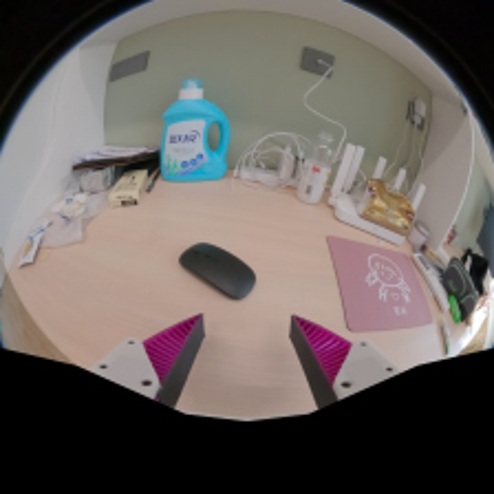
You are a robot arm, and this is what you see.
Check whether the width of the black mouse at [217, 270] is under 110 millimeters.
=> Yes
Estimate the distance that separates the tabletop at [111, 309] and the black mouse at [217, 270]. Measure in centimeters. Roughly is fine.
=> 16 centimeters
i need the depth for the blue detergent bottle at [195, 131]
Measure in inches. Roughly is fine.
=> 15 inches
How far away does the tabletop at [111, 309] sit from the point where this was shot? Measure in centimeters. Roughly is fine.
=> 19 centimeters
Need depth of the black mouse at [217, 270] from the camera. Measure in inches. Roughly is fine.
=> 10 inches
